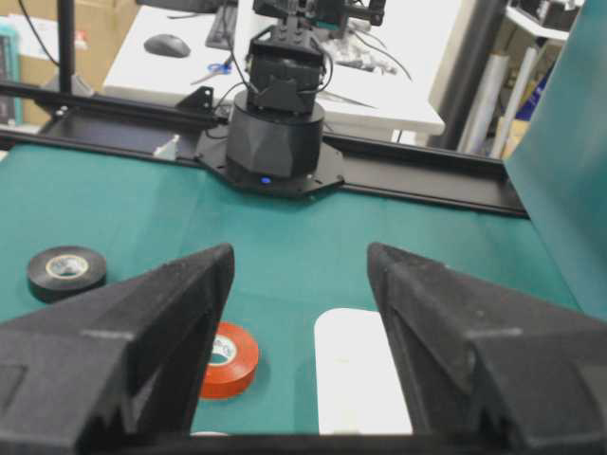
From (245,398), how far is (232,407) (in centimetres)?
38.3

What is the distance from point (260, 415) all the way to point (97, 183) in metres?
0.393

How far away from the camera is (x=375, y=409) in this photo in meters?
0.117

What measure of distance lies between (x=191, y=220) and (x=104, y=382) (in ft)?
2.130

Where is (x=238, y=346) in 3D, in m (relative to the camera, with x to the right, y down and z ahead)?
(-0.013, 0.023, 0.129)

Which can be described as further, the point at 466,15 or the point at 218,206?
the point at 466,15

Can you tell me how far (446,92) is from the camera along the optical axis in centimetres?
319.5

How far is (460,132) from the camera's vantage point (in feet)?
10.866

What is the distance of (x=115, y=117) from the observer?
0.924 metres

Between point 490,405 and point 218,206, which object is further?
point 218,206

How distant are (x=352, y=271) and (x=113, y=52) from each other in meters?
2.726

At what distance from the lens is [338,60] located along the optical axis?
161.5 cm

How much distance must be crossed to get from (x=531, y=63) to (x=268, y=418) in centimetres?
283.2

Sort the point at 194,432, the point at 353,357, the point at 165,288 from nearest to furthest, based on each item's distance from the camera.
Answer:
the point at 165,288 → the point at 194,432 → the point at 353,357

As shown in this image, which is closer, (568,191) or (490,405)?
(490,405)

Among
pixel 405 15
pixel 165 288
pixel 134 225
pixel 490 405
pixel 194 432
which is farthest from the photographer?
pixel 405 15

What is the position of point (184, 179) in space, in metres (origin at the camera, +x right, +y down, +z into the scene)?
(-0.148, -0.072, 0.786)

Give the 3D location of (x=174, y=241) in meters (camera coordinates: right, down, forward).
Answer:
(-0.135, 0.006, 0.665)

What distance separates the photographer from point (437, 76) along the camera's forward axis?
317.1 centimetres

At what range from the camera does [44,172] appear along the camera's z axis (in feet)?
2.421

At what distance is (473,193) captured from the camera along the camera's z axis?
91.5 centimetres

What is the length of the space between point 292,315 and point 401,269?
49.5 centimetres

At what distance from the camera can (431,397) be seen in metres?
0.078
